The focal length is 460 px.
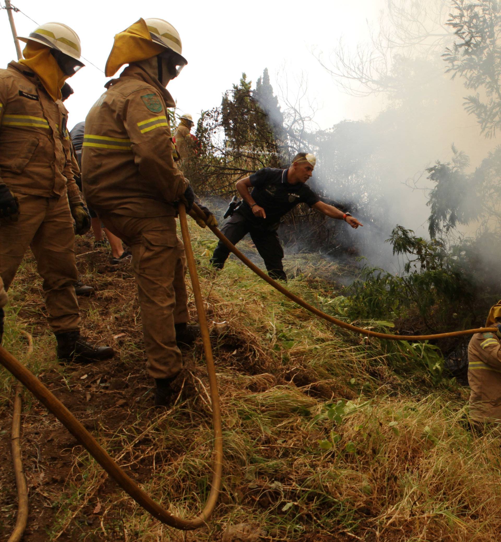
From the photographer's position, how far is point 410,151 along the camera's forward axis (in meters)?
7.44

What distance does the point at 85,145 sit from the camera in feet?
7.92

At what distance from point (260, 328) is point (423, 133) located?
5277mm

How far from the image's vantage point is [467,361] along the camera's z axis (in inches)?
219

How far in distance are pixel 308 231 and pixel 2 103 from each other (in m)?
6.14

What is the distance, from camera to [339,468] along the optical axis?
7.14 feet

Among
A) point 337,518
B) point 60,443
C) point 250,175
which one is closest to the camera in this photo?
point 337,518

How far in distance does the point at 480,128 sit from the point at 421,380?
13.0ft

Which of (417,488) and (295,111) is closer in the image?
(417,488)

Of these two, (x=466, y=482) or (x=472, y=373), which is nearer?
(x=466, y=482)

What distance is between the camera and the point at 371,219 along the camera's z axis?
7.84m

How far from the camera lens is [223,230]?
17.3 feet

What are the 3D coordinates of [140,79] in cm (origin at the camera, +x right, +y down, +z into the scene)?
(-58, -101, 241)

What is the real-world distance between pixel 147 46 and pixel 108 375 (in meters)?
1.96

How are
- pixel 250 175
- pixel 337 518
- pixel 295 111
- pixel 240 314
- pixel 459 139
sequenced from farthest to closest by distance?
pixel 295 111
pixel 459 139
pixel 250 175
pixel 240 314
pixel 337 518

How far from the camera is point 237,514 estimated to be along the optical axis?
1898 millimetres

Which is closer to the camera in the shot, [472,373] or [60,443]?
[60,443]

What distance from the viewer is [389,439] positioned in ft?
7.73

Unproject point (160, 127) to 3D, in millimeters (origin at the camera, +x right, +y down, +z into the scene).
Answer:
(-438, -701, 2225)

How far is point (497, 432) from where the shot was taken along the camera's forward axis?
11.2 feet

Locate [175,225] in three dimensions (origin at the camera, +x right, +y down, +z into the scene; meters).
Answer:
(-0.43, -0.26, 2.59)

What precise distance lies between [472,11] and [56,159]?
17.0ft

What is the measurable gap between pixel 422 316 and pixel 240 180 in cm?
267
